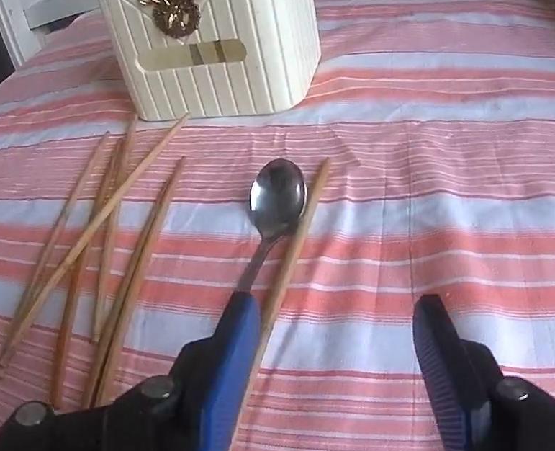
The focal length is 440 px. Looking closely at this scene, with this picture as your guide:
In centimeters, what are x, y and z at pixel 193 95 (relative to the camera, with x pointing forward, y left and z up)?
(33.8, 6.8, 10.2)

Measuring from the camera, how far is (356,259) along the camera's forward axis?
222mm

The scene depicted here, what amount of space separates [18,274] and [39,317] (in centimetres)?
5.0

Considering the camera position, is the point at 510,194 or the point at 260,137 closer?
the point at 510,194

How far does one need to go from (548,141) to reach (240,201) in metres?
0.21

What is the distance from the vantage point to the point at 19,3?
2.481 ft

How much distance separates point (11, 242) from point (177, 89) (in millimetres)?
178

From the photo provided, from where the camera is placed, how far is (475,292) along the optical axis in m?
0.18

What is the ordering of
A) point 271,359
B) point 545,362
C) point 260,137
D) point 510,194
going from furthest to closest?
1. point 260,137
2. point 510,194
3. point 271,359
4. point 545,362

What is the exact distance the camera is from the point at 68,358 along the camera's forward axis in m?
0.21

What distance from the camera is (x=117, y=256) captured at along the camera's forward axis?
0.840 feet

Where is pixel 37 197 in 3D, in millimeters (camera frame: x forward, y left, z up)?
(323, 197, 19)

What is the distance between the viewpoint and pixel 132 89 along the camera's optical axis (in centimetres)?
35.1

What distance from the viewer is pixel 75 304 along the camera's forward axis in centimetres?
23.2

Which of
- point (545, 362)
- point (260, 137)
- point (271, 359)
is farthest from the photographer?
point (260, 137)

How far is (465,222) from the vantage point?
0.714 feet

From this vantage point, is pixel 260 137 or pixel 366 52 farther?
pixel 366 52

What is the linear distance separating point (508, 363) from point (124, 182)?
253mm

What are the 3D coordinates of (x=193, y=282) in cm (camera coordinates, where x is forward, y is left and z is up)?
(23.2, 4.5, -3.1)

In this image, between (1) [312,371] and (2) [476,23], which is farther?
(2) [476,23]

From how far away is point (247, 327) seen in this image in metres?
0.11

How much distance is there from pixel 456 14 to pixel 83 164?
0.41 meters

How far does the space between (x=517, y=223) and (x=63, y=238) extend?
284 millimetres
